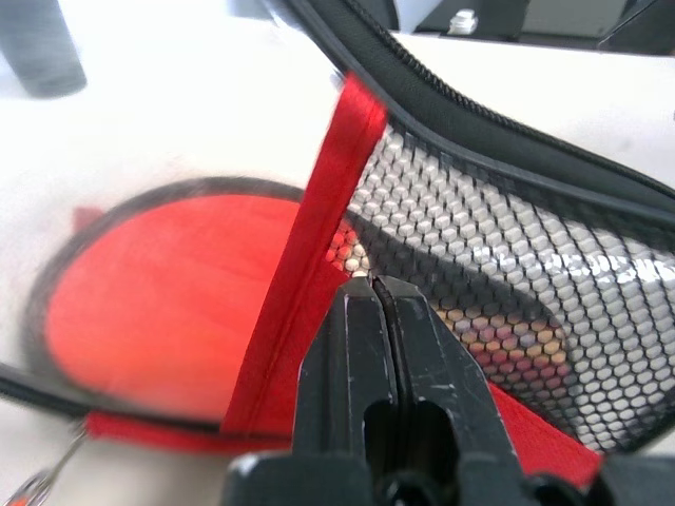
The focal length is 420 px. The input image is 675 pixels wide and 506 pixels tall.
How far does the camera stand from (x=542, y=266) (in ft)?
0.347

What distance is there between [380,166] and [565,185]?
45mm

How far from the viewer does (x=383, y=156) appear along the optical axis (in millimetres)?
96

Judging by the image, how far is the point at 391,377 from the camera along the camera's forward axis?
0.063 m

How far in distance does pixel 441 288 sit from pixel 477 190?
0.029 metres

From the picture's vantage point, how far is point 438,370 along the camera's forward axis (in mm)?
64

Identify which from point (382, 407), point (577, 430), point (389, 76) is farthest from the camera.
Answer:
point (577, 430)

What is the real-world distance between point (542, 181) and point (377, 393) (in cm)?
6.7

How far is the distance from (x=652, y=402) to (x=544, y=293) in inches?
2.23

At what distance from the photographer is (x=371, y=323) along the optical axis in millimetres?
72

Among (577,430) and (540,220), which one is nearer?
(540,220)

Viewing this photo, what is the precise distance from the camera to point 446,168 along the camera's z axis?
9.6 centimetres

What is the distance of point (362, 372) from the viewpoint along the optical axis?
63 mm

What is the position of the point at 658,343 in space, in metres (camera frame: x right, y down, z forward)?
(0.094, 0.025, 0.118)

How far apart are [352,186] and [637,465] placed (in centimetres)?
6.6

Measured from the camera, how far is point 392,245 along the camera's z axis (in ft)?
0.345

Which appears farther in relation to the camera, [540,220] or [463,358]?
[540,220]

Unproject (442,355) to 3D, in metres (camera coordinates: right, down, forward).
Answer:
(0.017, 0.016, 0.067)

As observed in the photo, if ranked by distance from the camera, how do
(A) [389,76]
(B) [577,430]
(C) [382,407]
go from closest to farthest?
1. (C) [382,407]
2. (A) [389,76]
3. (B) [577,430]

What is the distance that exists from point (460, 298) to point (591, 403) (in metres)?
0.066

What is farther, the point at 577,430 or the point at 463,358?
the point at 577,430

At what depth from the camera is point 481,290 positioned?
11.0cm

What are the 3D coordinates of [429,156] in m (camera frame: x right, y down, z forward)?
(0.022, -0.023, 0.095)
